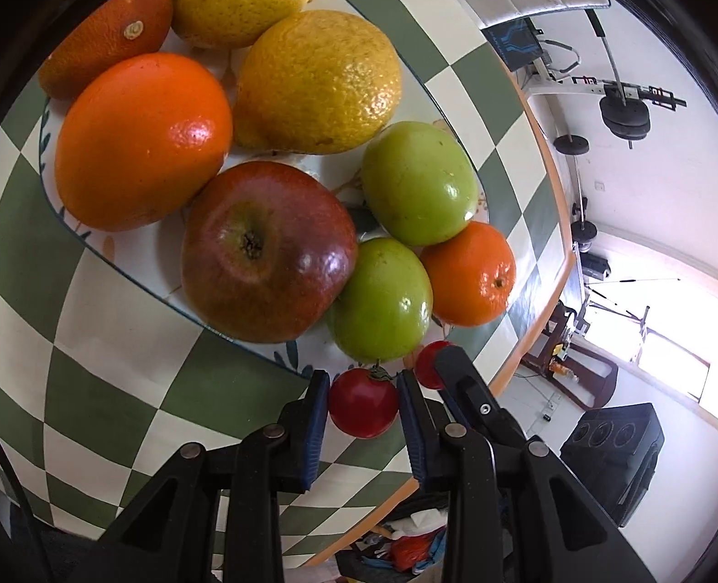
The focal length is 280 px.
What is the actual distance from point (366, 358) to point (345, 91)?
0.110m

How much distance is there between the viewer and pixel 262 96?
68 millimetres

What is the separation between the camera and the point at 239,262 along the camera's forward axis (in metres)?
0.071

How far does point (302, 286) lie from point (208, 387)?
0.365ft

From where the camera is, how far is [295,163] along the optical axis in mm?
120

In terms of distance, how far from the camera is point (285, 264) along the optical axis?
0.240ft

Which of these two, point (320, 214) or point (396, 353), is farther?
point (396, 353)

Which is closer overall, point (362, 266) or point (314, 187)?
point (314, 187)

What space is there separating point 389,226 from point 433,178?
0.030 m

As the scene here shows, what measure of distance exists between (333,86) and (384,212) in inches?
2.50

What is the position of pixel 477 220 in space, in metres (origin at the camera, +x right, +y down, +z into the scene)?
(0.078, -0.048, 0.169)

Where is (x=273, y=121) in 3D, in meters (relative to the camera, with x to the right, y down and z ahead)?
(-0.027, -0.054, 0.073)

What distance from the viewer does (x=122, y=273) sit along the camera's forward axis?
98 mm

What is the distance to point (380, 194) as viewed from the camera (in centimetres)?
11.8

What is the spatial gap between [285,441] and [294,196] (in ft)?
0.234

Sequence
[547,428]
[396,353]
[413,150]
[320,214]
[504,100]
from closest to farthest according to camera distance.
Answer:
[320,214] < [413,150] < [396,353] < [504,100] < [547,428]

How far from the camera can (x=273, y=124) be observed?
7.4 cm

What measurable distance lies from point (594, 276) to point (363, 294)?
3222mm

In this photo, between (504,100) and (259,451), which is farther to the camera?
(504,100)

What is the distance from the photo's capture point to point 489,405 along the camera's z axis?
121 millimetres

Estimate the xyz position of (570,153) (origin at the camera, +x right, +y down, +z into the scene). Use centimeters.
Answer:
(149.0, -100.2, 137.7)

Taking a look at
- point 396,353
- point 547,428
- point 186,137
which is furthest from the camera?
point 547,428

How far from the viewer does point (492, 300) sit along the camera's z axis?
13.8 cm
